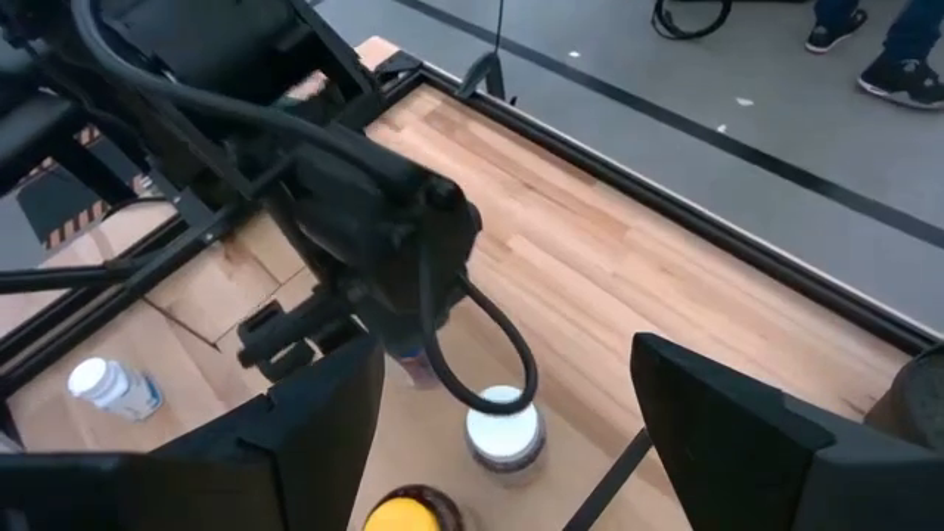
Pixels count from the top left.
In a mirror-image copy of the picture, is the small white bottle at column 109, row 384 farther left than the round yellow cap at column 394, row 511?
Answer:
No
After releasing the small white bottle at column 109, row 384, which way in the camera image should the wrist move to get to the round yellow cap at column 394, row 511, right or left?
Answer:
Right
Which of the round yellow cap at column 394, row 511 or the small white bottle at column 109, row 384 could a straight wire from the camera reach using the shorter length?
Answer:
The round yellow cap
